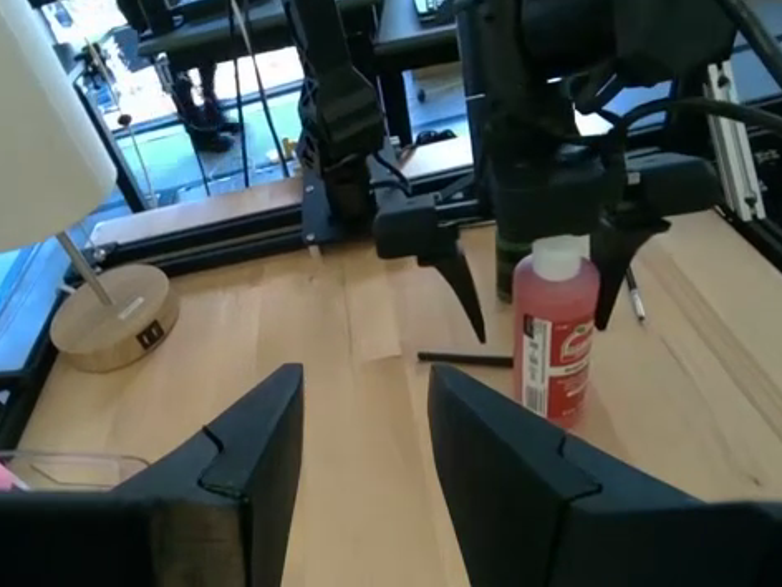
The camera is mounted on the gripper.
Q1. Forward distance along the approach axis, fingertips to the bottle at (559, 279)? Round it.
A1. 8 inches.

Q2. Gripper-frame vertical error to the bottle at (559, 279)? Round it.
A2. 2 inches down.

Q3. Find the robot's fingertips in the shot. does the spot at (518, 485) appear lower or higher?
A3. Lower.

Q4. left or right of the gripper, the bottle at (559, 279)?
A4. Right.

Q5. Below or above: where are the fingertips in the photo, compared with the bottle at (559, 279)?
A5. Below.

